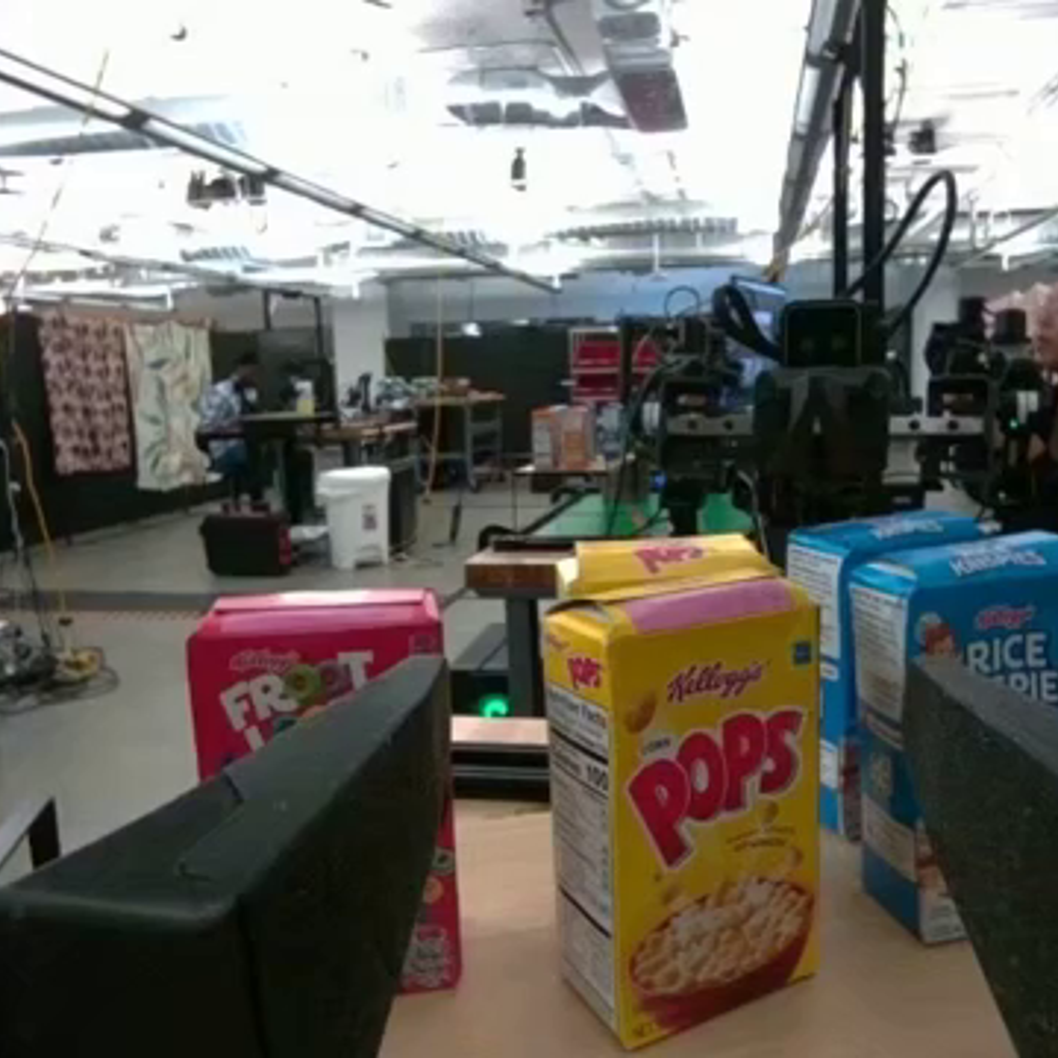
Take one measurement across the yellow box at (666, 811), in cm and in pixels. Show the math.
Physical size ≈ 7.9 cm
Edges: (552, 817), (814, 804)
Size in the image = √((814 - 552)² + (817 - 804)²) = 262 px
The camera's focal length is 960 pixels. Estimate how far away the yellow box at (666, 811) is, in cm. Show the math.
Depth = focal length × physical size / size in the image = 960 × 7.9 / 262 = 28.9 cm
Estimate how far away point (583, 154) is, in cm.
532.9
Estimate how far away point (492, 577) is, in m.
1.87
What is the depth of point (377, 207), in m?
5.44
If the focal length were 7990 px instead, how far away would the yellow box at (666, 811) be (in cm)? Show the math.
Depth = focal length × physical size / size in the image = 7990 × 7.9 / 262 = 240.9 cm
